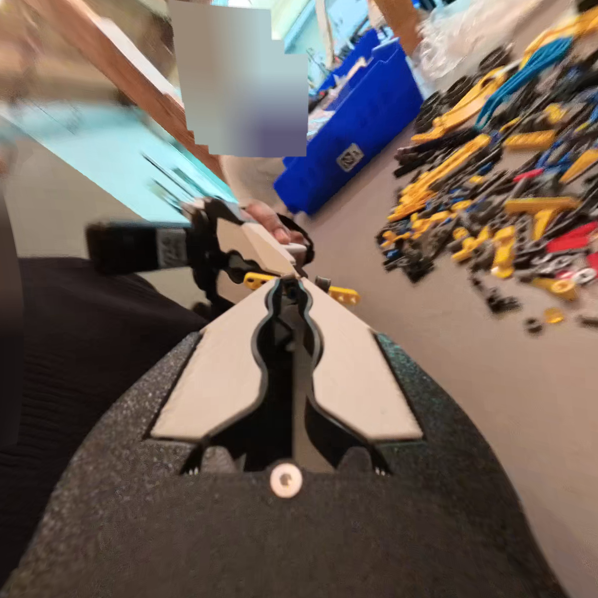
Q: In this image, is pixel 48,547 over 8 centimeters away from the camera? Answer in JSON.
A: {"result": false}
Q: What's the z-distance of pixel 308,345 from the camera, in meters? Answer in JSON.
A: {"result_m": 0.105}
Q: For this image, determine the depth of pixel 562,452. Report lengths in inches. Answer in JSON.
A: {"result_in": 4.4}
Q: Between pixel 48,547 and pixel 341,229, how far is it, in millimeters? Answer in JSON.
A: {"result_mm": 424}
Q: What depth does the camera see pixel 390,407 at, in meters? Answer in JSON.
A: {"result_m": 0.070}
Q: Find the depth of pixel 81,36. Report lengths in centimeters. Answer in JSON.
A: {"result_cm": 145.4}
